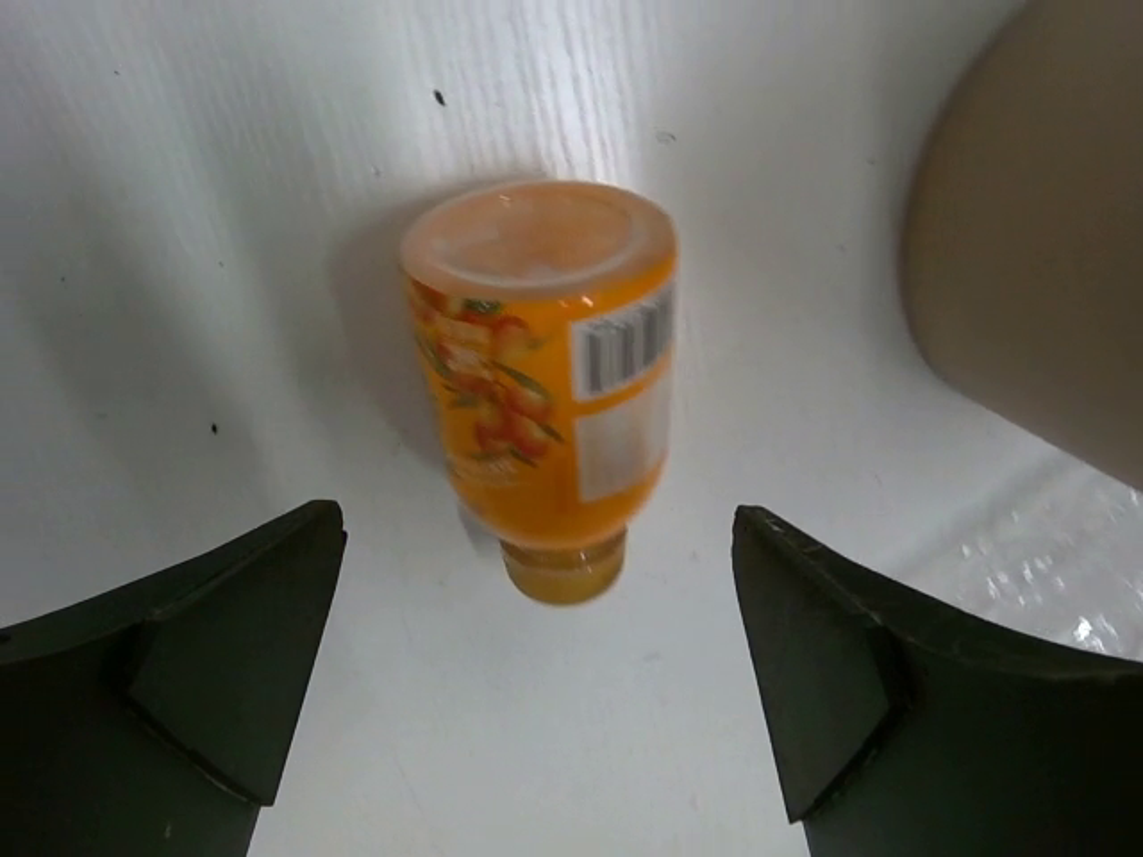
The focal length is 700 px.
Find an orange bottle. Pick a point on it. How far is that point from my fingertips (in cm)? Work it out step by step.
Where the fingertips would meet: at (532, 514), depth ≈ 14.9 cm
Orange bottle: at (542, 281), depth ≈ 14.5 cm
Ahead = object depth - fingertip depth = 14.5 - 14.9 = -0.4 cm
Right of the fingertips ≈ 0.2 cm
Down from the fingertips ≈ -4.9 cm
Straight-line distance = √(ahead² + right² + down²) = √((-0.4)² + 0.2² + (-4.9)²) = 4.9 cm
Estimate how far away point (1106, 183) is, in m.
0.170
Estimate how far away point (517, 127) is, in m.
0.191
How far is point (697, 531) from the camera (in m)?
0.267
